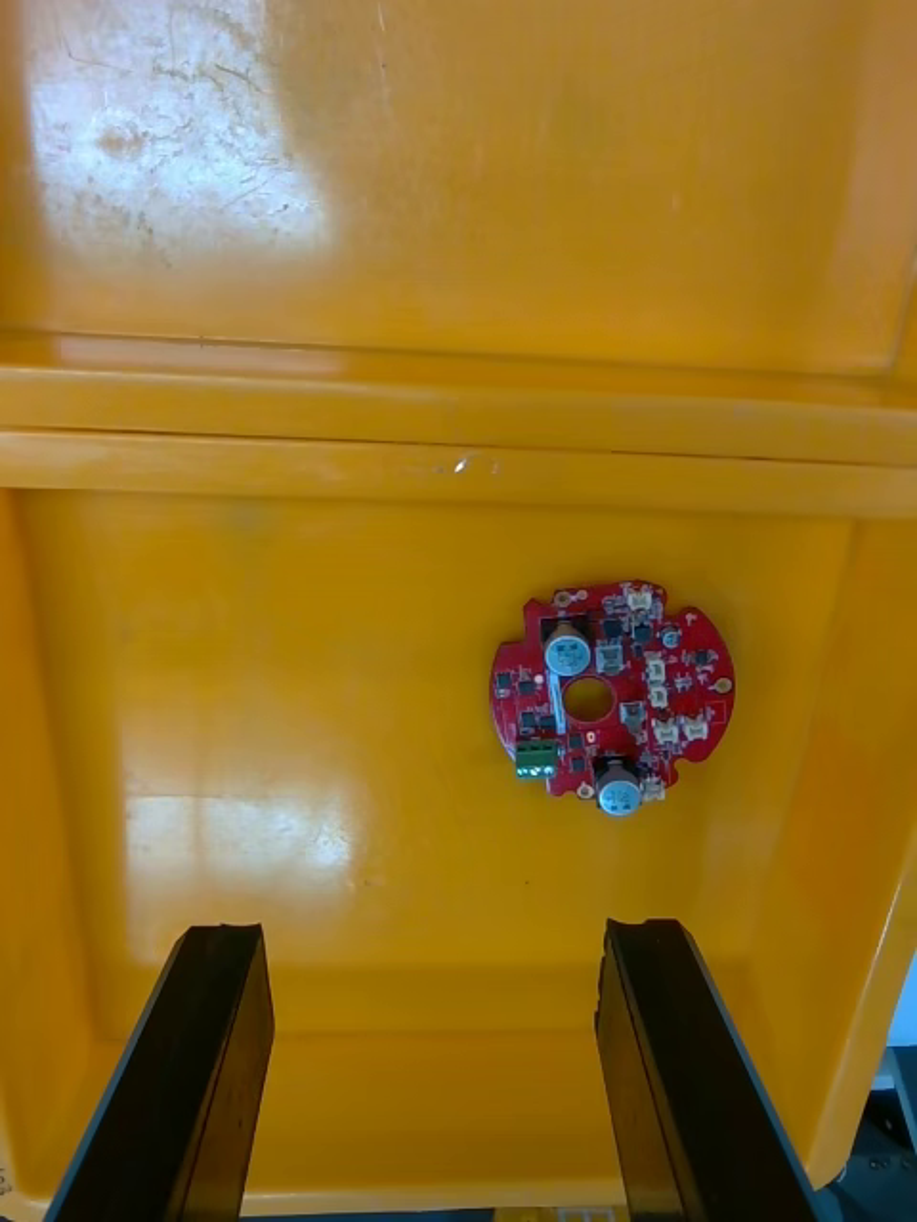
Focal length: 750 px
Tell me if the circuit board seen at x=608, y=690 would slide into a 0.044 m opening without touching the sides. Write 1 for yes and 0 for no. 0
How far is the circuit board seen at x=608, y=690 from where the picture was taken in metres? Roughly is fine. It's 0.29 m away.
